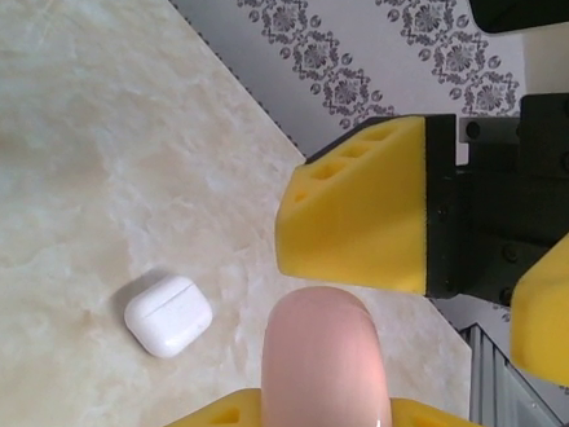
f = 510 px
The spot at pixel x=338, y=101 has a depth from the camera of 66.5 cm.
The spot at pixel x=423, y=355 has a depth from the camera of 55.7 cm.
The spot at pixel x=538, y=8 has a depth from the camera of 13.3 cm.
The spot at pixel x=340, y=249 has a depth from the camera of 14.1 cm.
